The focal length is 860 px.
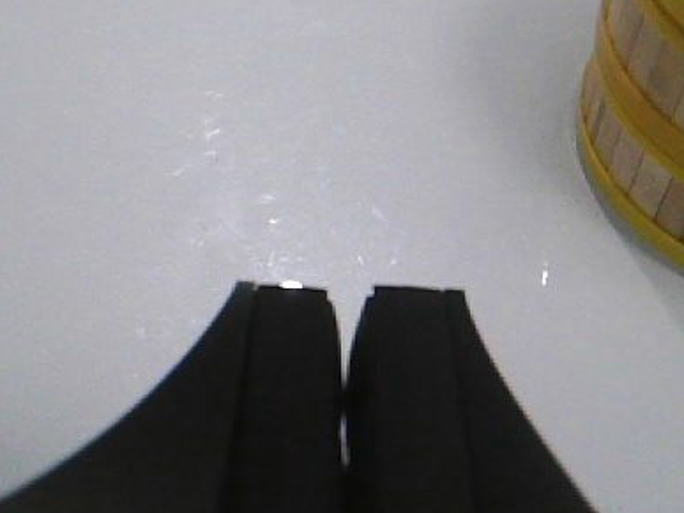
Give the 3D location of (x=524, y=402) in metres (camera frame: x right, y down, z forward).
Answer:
(0.081, 0.064, 0.394)

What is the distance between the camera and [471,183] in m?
0.459

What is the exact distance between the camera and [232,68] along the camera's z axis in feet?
1.661

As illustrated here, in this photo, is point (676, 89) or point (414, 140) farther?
point (414, 140)

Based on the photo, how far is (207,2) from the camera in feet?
1.784

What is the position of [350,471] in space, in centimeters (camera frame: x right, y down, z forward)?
(0.1, 2.2, 9.4)

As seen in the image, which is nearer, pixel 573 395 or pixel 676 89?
pixel 676 89

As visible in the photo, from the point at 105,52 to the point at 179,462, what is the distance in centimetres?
47.9

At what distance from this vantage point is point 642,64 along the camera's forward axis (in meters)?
0.382

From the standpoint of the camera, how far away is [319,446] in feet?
0.287

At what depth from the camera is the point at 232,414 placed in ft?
0.288

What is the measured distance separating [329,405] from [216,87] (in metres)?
0.425

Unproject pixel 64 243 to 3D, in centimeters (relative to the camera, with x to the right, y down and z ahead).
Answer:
(-14.0, -0.7, 44.3)

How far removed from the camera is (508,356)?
406mm

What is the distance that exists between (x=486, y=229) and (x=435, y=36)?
5.74 inches

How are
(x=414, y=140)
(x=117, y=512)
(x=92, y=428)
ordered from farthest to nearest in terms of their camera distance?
(x=414, y=140)
(x=92, y=428)
(x=117, y=512)

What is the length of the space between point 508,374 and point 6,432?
222 mm

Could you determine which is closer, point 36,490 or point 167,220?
point 36,490

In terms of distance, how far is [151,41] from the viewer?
52.2cm

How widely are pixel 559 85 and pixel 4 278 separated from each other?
0.319 m

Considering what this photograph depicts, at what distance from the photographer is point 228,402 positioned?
3.52 inches

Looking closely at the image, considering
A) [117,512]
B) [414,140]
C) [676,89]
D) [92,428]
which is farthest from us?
[414,140]

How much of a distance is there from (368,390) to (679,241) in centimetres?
35.8
